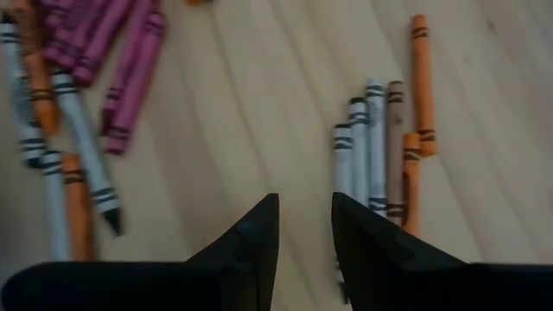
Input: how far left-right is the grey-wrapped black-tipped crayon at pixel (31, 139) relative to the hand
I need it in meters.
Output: left by 0.14
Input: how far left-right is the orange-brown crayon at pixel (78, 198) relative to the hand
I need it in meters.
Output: left by 0.11
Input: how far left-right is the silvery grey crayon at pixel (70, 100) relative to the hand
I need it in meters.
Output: left by 0.12
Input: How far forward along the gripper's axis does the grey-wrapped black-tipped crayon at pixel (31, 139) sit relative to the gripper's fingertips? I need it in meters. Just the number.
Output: 0.04
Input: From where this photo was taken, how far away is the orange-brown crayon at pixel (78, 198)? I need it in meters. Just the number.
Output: 0.14
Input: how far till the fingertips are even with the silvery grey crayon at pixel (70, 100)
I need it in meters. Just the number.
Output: 0.05
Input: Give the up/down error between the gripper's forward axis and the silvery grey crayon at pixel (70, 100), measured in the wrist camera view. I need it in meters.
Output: up by 0.03
